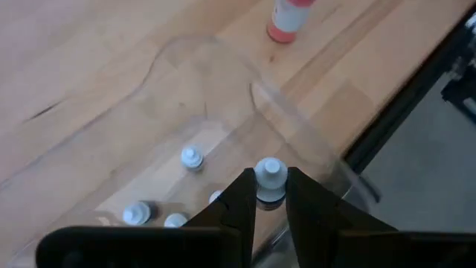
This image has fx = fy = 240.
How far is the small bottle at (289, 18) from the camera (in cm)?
25.5
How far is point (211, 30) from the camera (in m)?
0.271
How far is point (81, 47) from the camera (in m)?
0.246
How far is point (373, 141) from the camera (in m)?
0.265
